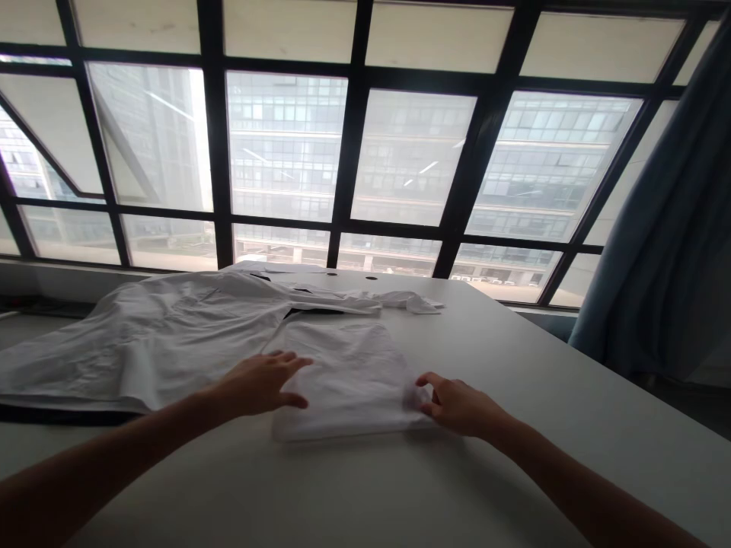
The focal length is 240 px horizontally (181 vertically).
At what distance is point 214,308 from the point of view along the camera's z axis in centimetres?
61.2

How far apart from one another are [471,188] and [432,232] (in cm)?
43.4

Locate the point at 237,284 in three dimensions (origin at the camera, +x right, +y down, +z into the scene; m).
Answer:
(-0.409, 0.042, 0.742)

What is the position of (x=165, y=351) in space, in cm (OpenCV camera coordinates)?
(-36.9, 19.2, 41.3)

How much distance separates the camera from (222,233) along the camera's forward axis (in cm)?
174.6

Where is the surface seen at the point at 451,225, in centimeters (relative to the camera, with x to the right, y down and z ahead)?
(59.7, -45.8, 179.0)

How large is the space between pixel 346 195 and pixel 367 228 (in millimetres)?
330

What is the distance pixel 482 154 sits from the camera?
1.651m

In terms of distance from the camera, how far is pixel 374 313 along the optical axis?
0.759 m

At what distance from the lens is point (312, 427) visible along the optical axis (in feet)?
1.002

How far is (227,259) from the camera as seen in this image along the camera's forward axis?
1.843 meters

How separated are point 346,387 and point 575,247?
2.285 metres

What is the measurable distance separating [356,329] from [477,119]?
1.911 metres

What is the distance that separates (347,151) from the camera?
1511mm

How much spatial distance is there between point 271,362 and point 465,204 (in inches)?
72.13

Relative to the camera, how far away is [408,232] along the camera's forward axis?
1781 millimetres

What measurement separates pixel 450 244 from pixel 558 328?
3.779 ft

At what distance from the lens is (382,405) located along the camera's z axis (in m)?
0.366
